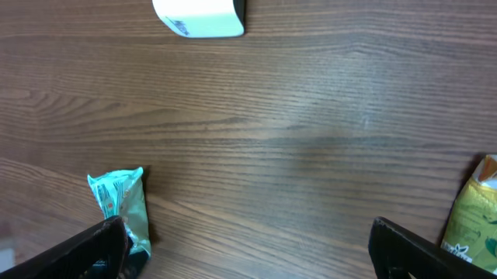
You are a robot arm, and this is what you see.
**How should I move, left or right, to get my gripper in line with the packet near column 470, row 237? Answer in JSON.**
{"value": "right"}

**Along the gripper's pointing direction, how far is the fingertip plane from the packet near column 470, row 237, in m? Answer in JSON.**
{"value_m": 0.088}

